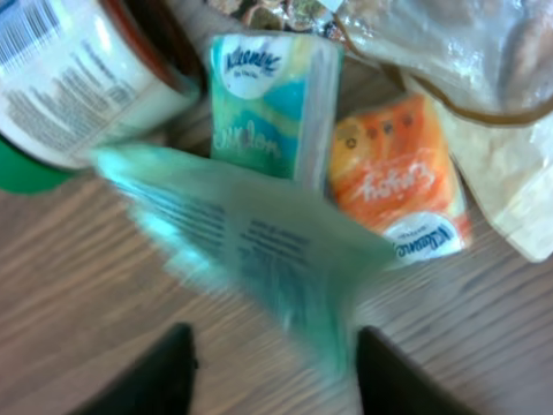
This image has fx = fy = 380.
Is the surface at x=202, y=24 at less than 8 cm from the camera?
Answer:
no
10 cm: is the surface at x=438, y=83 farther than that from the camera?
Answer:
yes
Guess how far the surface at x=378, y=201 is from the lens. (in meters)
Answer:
I'd estimate 0.168 m.
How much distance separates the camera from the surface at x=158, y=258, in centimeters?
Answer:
Depth: 21.4 cm.
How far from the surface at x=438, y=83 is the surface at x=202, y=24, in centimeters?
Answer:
I'd say 10.9 cm.
